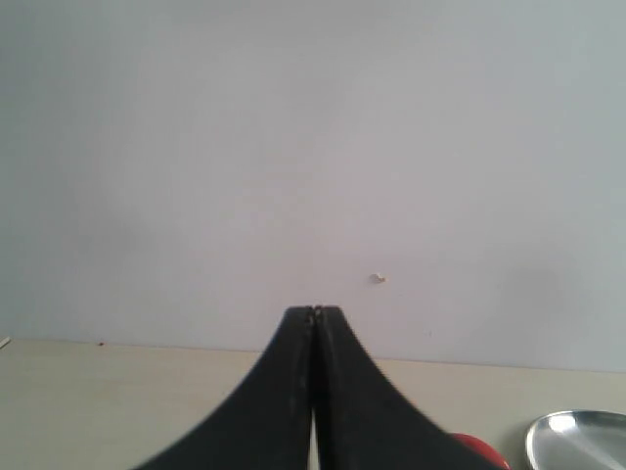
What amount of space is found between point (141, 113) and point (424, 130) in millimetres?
377

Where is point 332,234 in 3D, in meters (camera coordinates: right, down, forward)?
(0.030, 0.031, 0.689)

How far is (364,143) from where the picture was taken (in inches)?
25.72

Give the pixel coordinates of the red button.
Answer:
(480, 452)

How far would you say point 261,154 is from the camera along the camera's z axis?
65.6 centimetres

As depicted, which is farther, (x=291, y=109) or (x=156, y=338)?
(x=156, y=338)

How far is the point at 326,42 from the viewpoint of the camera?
2.026ft

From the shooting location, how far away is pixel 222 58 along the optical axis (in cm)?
62.2

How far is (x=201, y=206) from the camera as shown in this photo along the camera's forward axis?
67.6 cm

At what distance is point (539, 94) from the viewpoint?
63.8 centimetres

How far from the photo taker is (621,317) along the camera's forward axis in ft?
2.38

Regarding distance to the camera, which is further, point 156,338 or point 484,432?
point 156,338

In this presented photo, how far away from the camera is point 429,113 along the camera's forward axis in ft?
2.11

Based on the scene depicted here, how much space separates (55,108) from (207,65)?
0.21 metres

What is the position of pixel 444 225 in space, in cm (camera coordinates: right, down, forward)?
(19.0, 1.8, 68.6)

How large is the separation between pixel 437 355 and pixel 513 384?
108 mm

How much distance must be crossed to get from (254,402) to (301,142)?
0.59 m

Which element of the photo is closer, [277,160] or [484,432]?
[484,432]
